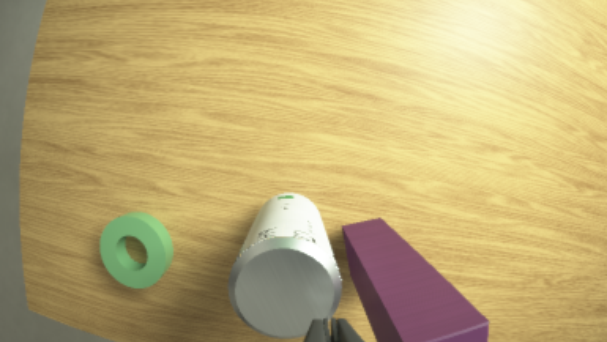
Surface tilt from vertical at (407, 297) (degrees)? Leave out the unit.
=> 0
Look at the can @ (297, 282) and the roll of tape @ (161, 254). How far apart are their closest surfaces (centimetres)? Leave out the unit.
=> 7.8
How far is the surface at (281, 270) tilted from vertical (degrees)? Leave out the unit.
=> 90
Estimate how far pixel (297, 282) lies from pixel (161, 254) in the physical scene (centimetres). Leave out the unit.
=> 16.3
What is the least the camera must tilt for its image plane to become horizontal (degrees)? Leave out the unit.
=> 5
